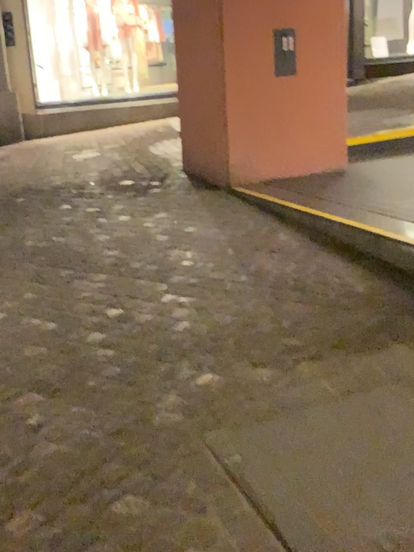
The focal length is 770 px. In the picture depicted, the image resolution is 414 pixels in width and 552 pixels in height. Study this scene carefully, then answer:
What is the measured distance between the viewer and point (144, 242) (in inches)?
175

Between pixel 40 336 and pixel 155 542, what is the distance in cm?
157

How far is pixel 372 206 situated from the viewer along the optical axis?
175 inches

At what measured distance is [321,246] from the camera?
13.3 feet

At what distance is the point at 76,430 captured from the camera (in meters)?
2.58

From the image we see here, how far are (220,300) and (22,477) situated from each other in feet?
4.63

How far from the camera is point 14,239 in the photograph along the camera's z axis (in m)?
4.89

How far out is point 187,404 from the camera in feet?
8.70

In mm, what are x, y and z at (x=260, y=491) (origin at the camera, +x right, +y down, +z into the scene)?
(148, 600, 2146)

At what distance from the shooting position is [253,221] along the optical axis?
4.67 metres

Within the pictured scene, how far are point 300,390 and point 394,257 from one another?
126 centimetres

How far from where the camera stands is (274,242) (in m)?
4.21

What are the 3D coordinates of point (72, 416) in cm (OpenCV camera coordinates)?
(-47, 49, 268)

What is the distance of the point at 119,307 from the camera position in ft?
11.7

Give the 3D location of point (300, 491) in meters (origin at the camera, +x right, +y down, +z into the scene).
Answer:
(0.25, 0.59, 2.12)
